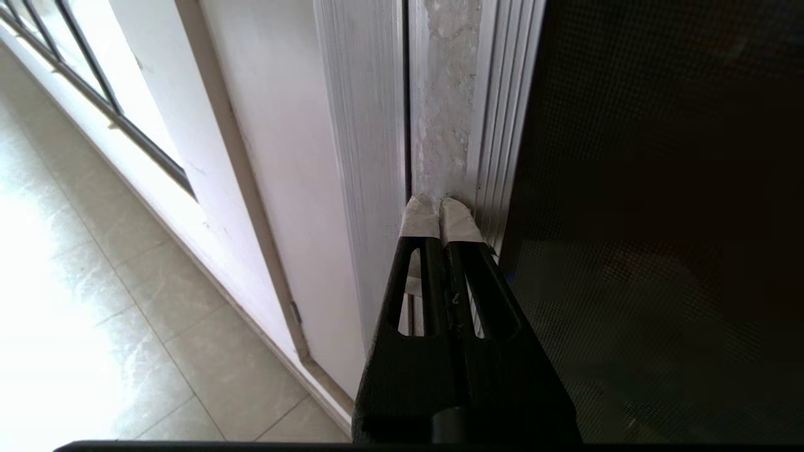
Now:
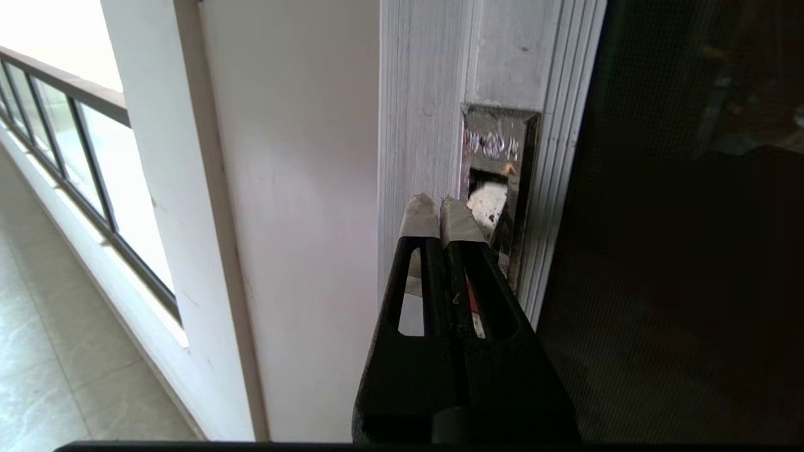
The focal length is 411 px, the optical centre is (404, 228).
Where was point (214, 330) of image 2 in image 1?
[224, 197]
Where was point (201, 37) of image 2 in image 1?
out of view
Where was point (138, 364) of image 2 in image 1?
[168, 243]
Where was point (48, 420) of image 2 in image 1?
[98, 292]
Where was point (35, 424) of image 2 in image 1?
[87, 295]
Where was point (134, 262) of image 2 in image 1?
[143, 142]
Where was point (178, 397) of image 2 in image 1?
[209, 270]
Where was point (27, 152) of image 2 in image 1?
[17, 35]
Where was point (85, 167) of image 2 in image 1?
[74, 44]
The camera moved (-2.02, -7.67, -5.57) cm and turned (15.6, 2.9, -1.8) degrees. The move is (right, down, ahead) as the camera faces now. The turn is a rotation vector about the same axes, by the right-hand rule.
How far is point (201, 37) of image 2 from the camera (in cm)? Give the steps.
Match in image 1: out of view, so can't triangulate
Estimated depth ≈ 66.7 cm
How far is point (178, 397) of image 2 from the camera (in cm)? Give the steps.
Match in image 1: (209, 270)
Lens distortion: small
Corrected for the turn = (209, 270) rotated by (-15.6, -2.9, 1.8) degrees = (165, 385)
Parallax in x = 165 - 178 = -13 px
Pixels from centre = 165 - 404 = -239 px
Depth = (focal length · move right - pixels from centre · move ahead) / parallax = (411 · (-2.02) - (-239) · (-5.57)) / (-13) = (-830.22 - 1331.23) / (-13) = -2161.45 / (-13) = 166.3 cm
